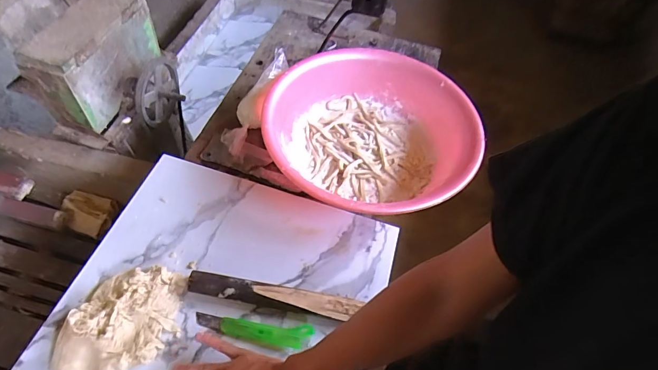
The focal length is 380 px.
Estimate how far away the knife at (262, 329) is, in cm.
59.4
